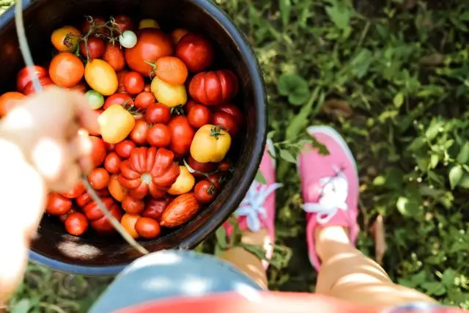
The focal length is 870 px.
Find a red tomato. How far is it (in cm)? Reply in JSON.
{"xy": [148, 50], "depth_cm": 110.0}
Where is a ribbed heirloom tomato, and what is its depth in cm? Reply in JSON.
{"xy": [149, 172], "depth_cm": 109.2}
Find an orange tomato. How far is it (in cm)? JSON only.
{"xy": [101, 77], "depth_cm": 110.7}
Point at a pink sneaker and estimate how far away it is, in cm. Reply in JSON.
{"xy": [328, 188], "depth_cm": 136.6}
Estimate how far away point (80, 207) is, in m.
1.138
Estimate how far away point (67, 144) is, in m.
0.856
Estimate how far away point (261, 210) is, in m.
1.340
